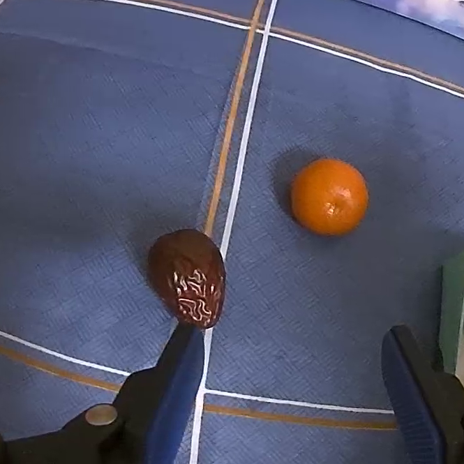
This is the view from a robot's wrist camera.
Suppose an object were set at the exact midpoint of the mandarin at (328,196) and the wrinkled red date. Would it show up right of the mandarin at (328,196) in the image?
no
If I crop a thin strip at a time from the left side, which of the wrinkled red date or the mandarin at (328,196) stays in the picture longer?
the mandarin
